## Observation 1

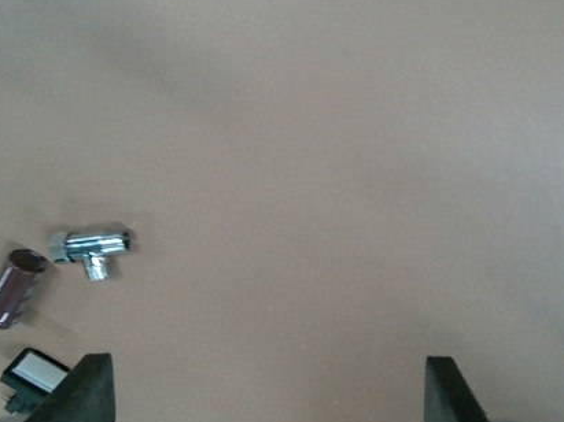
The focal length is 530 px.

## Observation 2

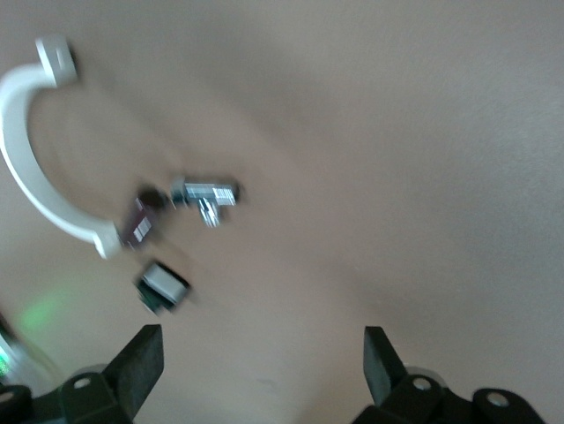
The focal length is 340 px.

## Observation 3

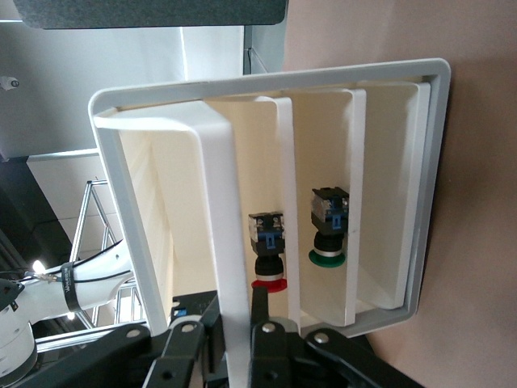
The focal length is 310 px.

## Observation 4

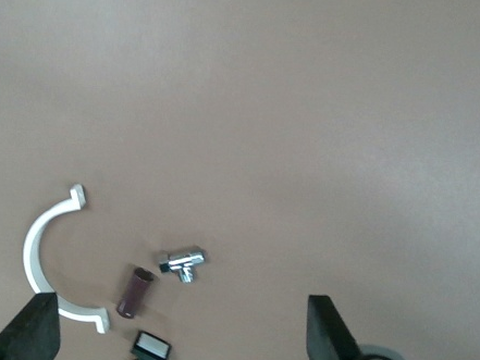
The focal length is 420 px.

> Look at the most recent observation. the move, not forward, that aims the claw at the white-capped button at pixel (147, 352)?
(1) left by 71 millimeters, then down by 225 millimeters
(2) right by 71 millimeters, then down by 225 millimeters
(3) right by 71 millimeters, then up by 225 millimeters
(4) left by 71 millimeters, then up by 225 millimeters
(1) left by 71 millimeters, then down by 225 millimeters
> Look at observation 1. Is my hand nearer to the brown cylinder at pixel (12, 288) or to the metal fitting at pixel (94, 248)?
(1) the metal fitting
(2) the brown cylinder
(1) the metal fitting
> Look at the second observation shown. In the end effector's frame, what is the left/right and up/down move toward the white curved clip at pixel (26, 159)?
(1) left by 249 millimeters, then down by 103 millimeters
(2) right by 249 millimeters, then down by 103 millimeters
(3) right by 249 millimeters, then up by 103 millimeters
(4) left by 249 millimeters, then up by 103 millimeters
(4) left by 249 millimeters, then up by 103 millimeters
